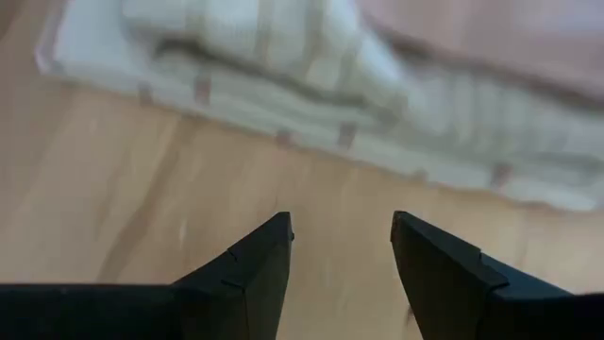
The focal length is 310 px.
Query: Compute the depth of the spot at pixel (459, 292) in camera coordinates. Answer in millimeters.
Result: 64 millimeters
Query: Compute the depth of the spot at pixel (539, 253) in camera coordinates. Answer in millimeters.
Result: 148 millimeters
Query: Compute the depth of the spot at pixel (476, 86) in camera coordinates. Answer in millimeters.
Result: 158 millimeters
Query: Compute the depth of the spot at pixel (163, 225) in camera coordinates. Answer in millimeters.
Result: 136 millimeters
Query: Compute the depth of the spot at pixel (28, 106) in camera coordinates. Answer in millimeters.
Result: 139 millimeters
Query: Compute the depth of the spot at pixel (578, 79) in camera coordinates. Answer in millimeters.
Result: 164 millimeters
